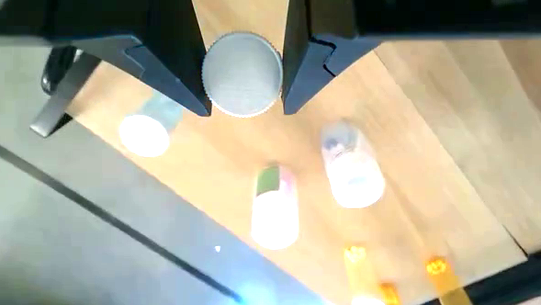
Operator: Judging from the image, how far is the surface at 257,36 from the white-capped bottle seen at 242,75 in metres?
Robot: 0.012 metres.
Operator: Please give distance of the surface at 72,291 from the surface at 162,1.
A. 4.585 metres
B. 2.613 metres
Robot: B. 2.613 metres
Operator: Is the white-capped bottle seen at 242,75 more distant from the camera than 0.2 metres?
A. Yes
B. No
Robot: B. No
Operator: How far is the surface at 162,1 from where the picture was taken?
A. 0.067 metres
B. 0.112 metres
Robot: A. 0.067 metres
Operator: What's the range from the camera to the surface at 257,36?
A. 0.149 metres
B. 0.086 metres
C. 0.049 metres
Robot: B. 0.086 metres
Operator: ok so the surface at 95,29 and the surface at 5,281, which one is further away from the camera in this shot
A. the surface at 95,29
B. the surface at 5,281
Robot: B. the surface at 5,281
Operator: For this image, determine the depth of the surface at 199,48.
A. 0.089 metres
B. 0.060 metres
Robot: A. 0.089 metres
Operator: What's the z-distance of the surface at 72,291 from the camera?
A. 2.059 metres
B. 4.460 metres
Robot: A. 2.059 metres
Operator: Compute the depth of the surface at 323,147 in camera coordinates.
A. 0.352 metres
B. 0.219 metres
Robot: B. 0.219 metres
